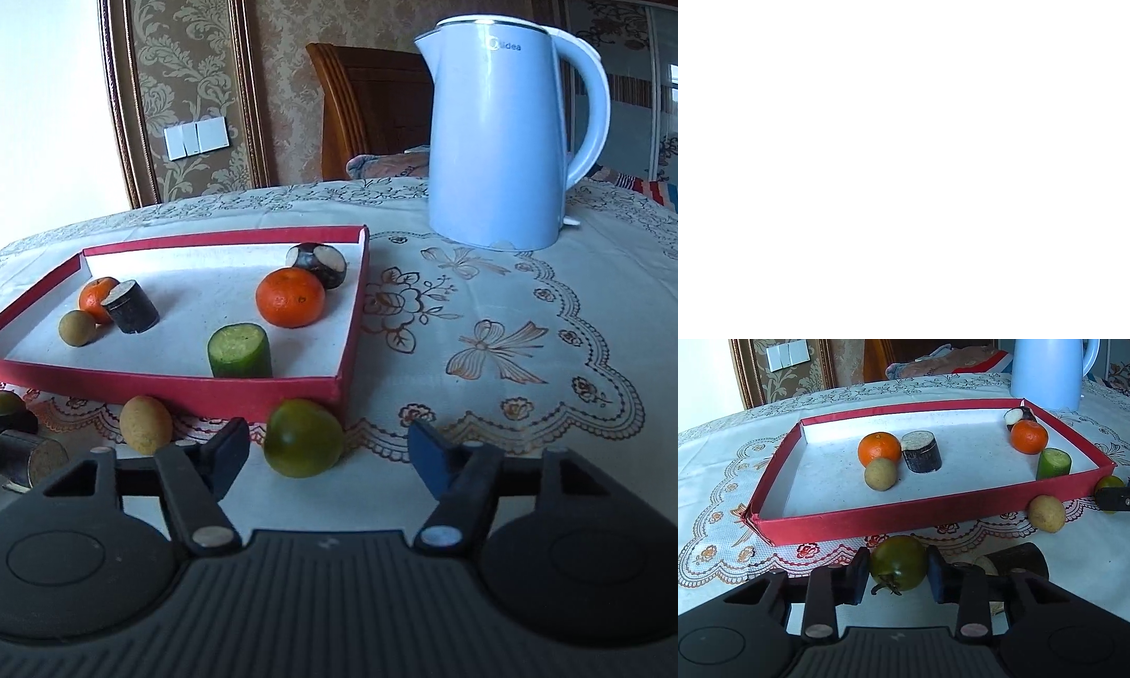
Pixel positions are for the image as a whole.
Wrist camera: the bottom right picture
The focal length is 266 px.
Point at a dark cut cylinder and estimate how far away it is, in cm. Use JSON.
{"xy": [1021, 561], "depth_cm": 12.5}
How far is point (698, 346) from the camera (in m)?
0.56
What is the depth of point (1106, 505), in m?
0.17
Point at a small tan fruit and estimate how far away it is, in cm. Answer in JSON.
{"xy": [1046, 514], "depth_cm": 17.1}
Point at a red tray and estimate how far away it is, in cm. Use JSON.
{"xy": [865, 525], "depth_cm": 18.2}
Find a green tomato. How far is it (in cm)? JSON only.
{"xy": [899, 562], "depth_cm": 13.6}
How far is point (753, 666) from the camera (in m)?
0.04
